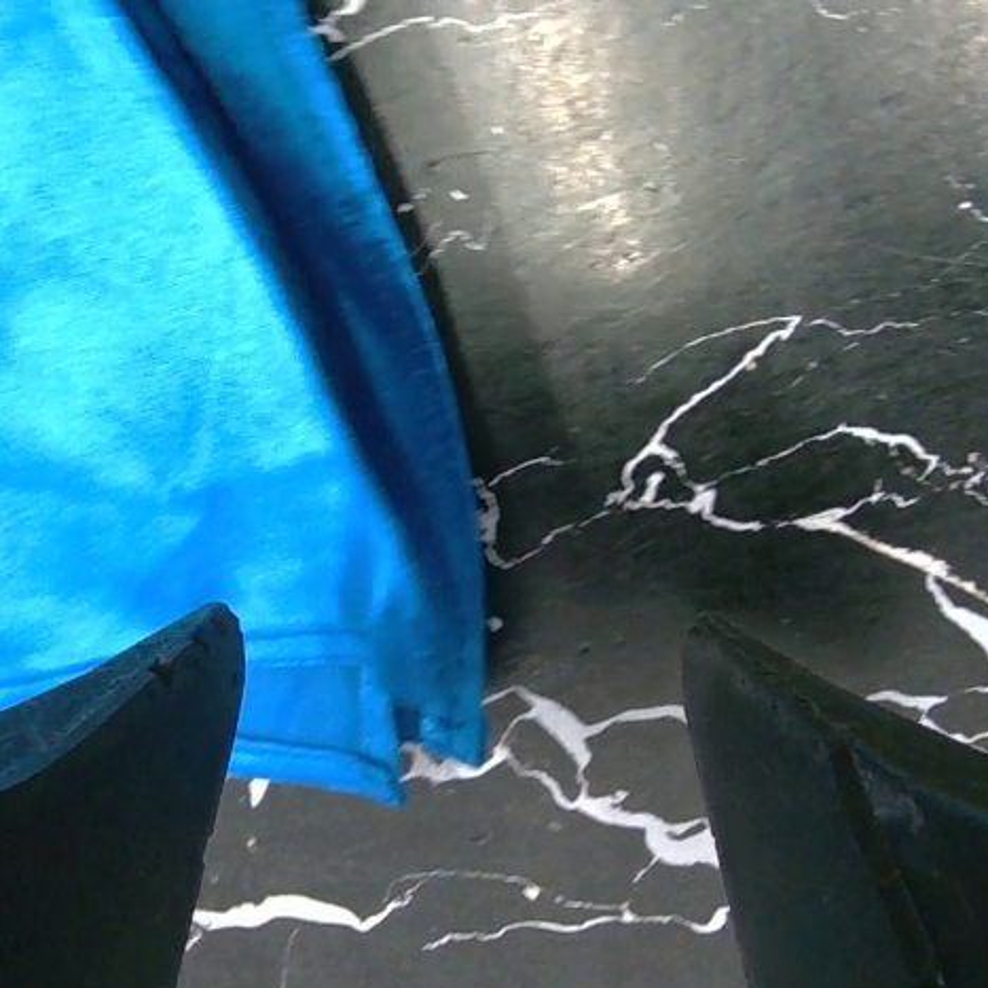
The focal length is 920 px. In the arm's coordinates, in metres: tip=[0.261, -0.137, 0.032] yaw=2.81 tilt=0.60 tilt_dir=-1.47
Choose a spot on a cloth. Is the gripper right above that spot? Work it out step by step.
Cloth: at (26, 392)
Where the gripper would land: (485, 586)
Error right in the picture ≈ -0.096 m
Error up in the picture ≈ 0.029 m
Picture right, in the arm's axes = (cos(yaw), sin(yaw)) = (cos(2.81), sin(2.81)) = (-0.946, 0.326)
Picture up, in the arm's axes = (-sin(yaw), cos(yaw)) = (-0.326, -0.946)
Move = error right × picture right + error up × picture up = -0.096 × (-0.946, 0.326) + 0.029 × (-0.326, -0.946) = (0.081, -0.059) m
New position = tip + move = (0.261, -0.137) + (0.081, -0.059) = (0.342, -0.196) m
Length of the move = √(0.081² + (-0.059)²) = 0.100 m
Lined up (within 0.02 m)? 0.100 ≥ 0.02, so no
